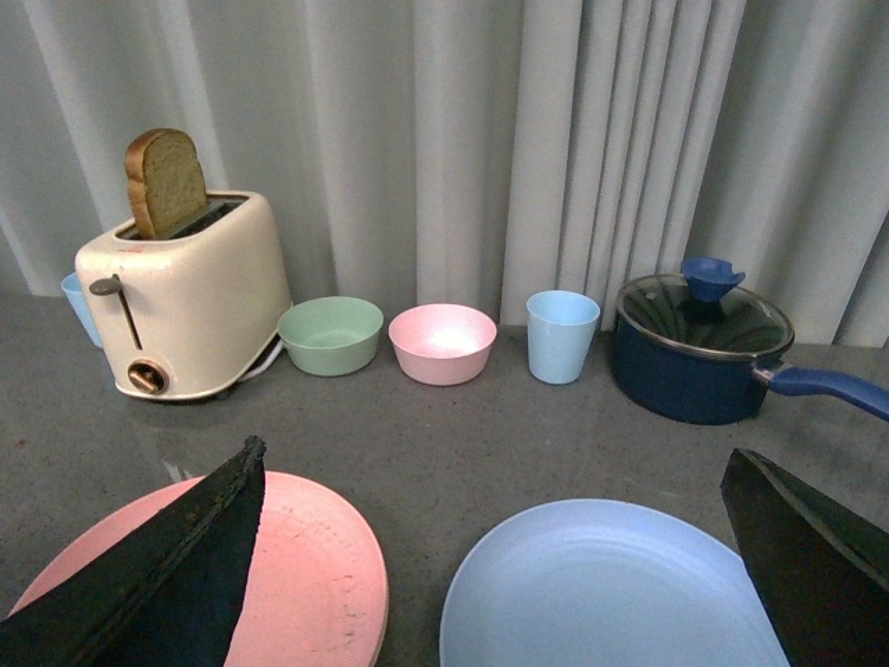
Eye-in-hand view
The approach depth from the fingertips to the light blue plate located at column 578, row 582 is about 17.2cm.
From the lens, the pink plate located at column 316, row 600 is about 36.4cm away.
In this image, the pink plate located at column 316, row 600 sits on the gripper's left.
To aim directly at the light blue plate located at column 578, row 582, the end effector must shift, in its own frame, down.
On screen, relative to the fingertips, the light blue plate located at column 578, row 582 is lower.
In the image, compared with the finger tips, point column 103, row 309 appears higher.
